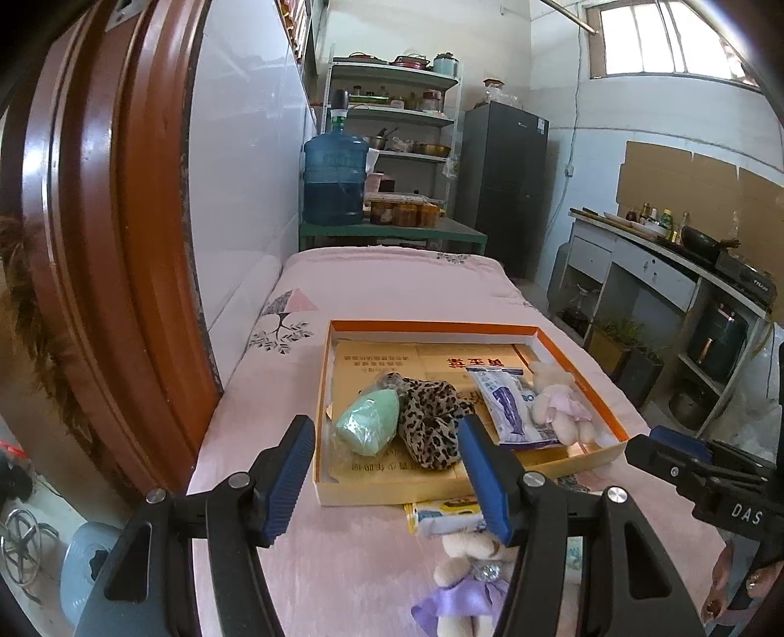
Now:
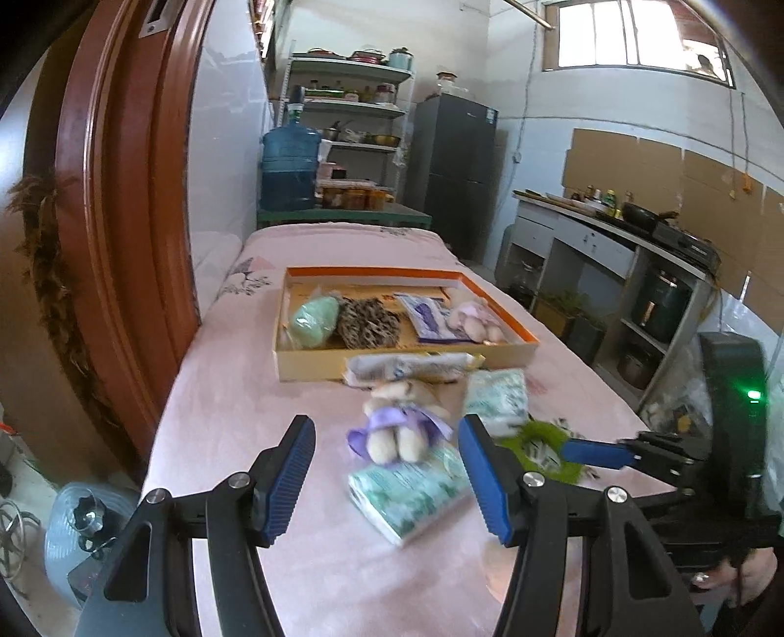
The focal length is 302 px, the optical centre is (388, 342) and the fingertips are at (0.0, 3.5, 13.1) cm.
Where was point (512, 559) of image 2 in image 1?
out of view
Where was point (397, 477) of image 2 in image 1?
out of view
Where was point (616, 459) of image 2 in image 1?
out of view
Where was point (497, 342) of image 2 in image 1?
[588, 444]
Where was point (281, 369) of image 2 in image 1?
[324, 497]
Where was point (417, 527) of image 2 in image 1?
out of view
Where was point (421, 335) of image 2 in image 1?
[501, 435]
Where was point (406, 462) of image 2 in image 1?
out of view
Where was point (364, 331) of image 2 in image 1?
[432, 435]
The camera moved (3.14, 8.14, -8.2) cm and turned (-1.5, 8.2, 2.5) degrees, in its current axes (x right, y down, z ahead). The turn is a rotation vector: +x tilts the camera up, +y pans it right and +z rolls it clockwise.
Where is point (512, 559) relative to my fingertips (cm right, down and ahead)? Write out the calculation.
Same point in image 1: out of view, so can't triangulate
Estimated depth ≈ 14.7 cm
Right of the camera ≈ 8.1 cm
Down from the camera ≈ 14.2 cm
From the fingertips = (right, down, depth) − fingertips = (8.1, 14.2, 14.7) − (0.0, 3.5, 13.1) = (8.1, 10.7, 1.6) cm
Between the fingers? no
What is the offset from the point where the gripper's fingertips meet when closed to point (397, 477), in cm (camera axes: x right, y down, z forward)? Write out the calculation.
Same point in image 1: out of view, so can't triangulate
Estimated depth ≈ 17.2 cm
Right of the camera ≈ 0.5 cm
Down from the camera ≈ 8.3 cm
From the fingertips = (right, down, depth) − fingertips = (0.5, 8.3, 17.2) − (0.0, 3.5, 13.1) = (0.5, 4.8, 4.1) cm
Between the fingers? no
